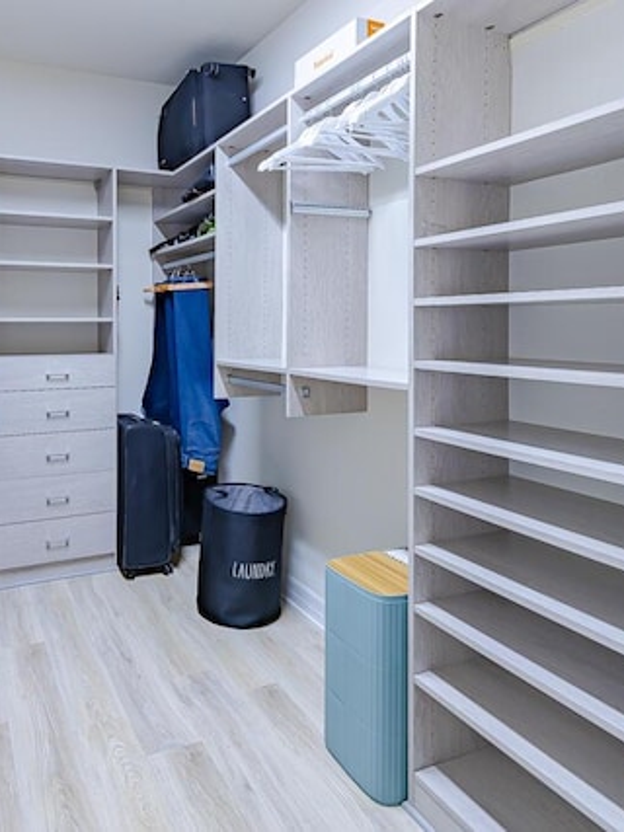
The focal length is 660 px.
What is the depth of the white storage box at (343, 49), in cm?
205.4
